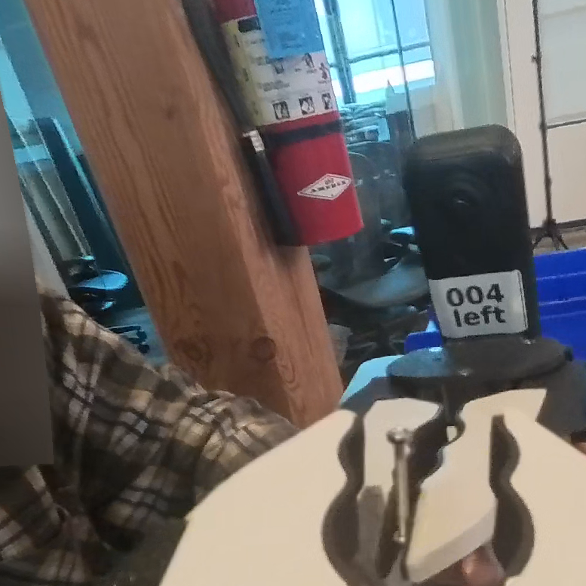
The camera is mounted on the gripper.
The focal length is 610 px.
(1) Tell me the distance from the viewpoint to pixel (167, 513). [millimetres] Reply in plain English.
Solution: Pixel (167, 513) appears at a camera distance of 450 millimetres.
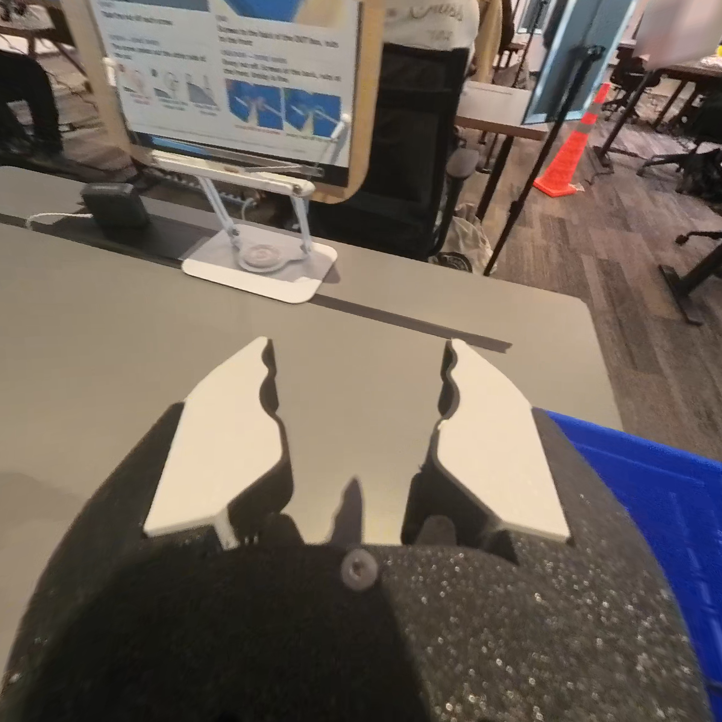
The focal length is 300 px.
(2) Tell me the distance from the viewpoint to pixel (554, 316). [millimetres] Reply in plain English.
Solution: Pixel (554, 316) appears at a camera distance of 499 millimetres.
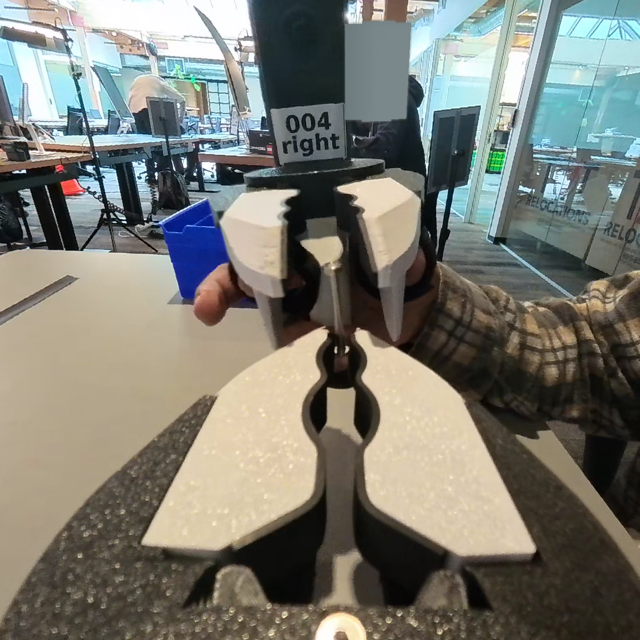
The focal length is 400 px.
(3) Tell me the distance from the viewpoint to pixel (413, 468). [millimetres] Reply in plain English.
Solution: Pixel (413, 468) appears at a camera distance of 74 millimetres.
